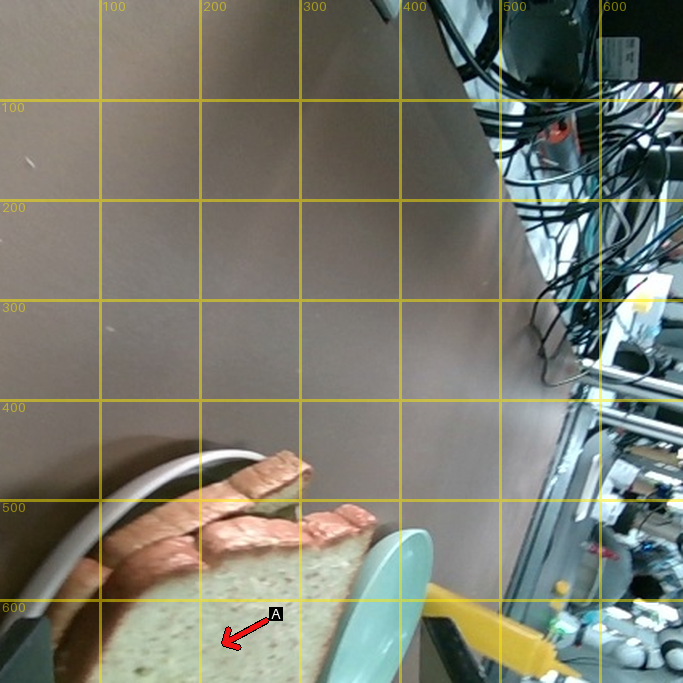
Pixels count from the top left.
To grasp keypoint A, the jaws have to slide left.
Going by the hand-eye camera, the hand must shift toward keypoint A down.
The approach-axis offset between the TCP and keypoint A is 7 cm.
